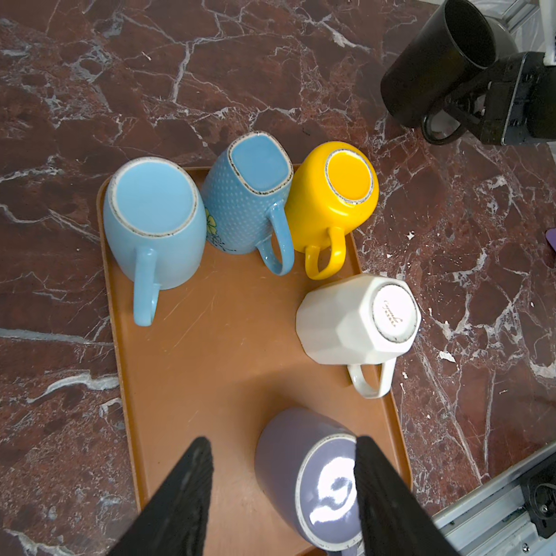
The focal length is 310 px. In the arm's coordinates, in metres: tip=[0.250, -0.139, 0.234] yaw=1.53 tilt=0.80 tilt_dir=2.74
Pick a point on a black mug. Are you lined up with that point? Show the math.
Black mug: pixel (432, 63)
Spot straight below the gripper: (199, 397)
Error right in the picture ≈ 0.208 m
Error up in the picture ≈ 0.317 m
Picture right, in the arm's axes = (cos(yaw), sin(yaw)) = (cos(1.53), sin(1.53)) = (0.041, 0.999)
Picture up, in the arm's axes = (-sin(yaw), cos(yaw)) = (-0.999, 0.041)
Move = error right × picture right + error up × picture up = 0.208 × (0.041, 0.999) + 0.317 × (-0.999, 0.041) = (-0.308, 0.221) m
New position = tip + move = (0.250, -0.139) + (-0.308, 0.221) = (-0.058, 0.082) m
Distance to move = √((-0.308)² + 0.221²) = 0.379 m
Lined up (within 0.02 m)? 0.379 ≥ 0.02, so no
